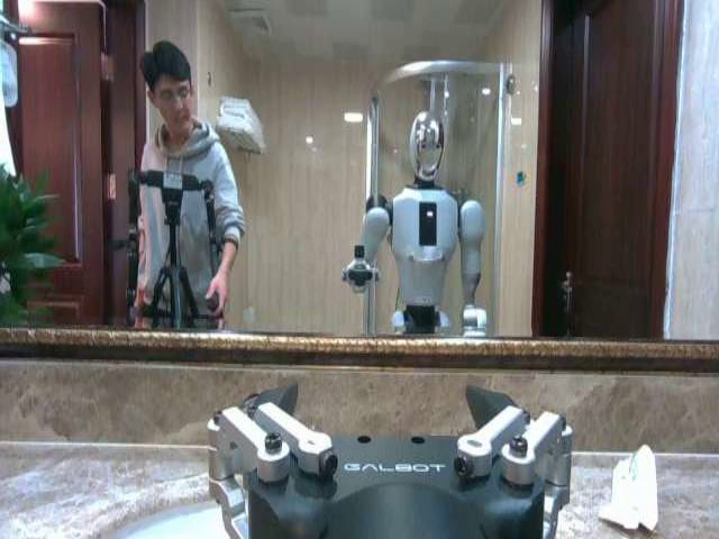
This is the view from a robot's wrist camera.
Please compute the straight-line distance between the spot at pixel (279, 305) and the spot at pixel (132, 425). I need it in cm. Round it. 238 cm
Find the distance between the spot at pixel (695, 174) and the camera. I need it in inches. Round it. 48 in
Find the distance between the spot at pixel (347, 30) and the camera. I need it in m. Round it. 2.73 m
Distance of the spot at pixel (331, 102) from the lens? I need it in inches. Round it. 116 in
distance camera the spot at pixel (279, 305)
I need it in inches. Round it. 114 in
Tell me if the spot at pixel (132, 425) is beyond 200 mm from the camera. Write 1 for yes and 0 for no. 1
